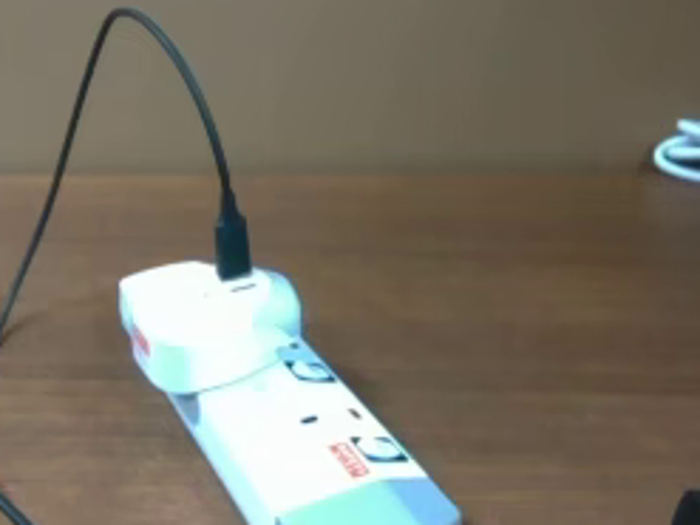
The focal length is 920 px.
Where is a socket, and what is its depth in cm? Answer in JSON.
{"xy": [287, 441], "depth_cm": 35.2}
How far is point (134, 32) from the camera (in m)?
0.61
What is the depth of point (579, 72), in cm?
63.0
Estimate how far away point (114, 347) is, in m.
0.46
